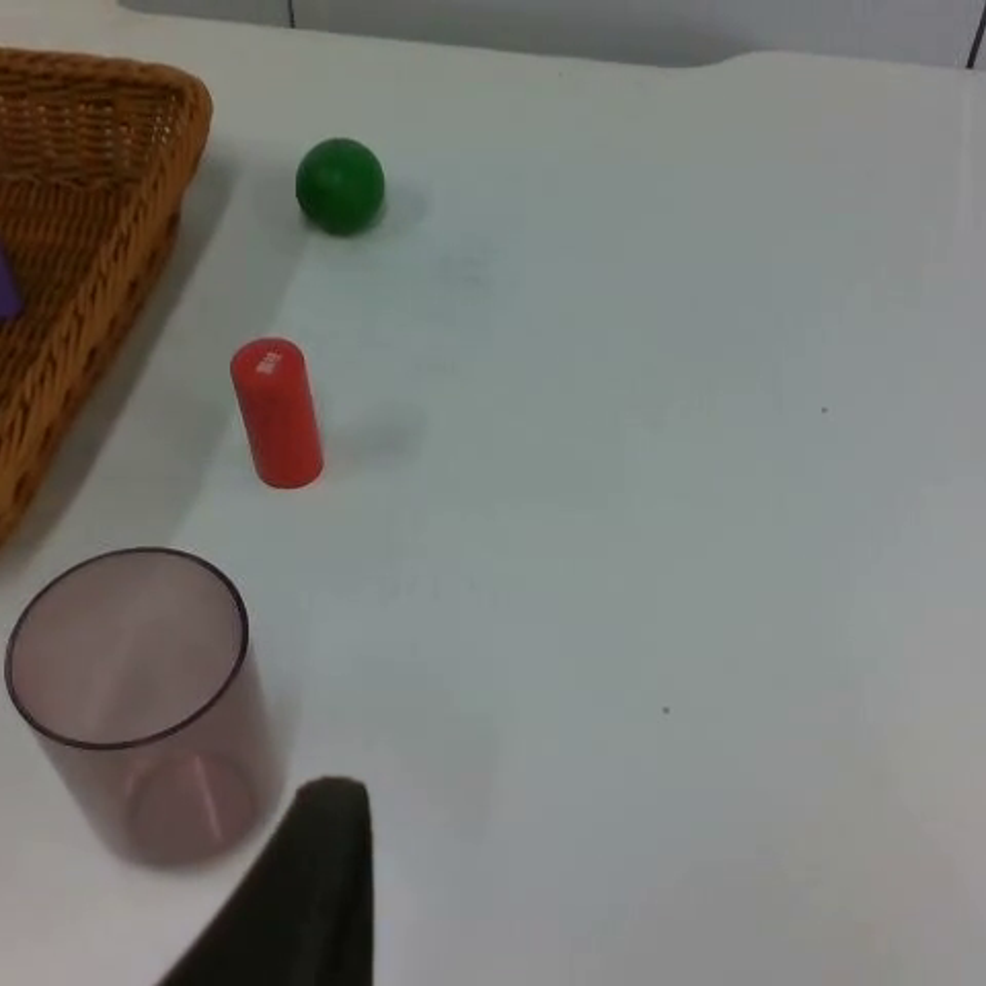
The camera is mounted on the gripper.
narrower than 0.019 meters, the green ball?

Nope.

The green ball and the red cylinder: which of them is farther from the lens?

The green ball.

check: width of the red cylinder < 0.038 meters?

Yep.

